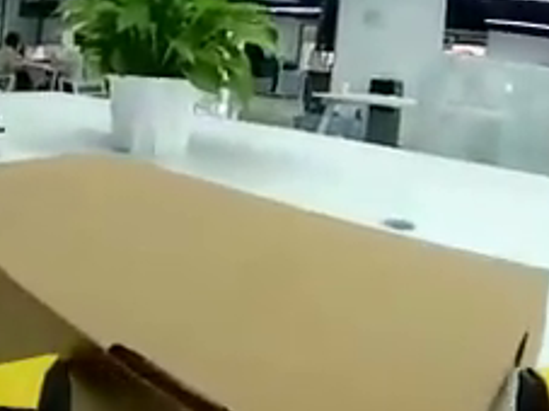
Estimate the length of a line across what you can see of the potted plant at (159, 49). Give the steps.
Actual span ≈ 28.5 cm
Opposite edges: (102, 74), (260, 7)
Span in the image = √((260 − 102)² + (74 − 7)²) = 172 px
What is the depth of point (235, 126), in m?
1.261
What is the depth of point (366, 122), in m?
4.170
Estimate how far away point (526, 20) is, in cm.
514.2
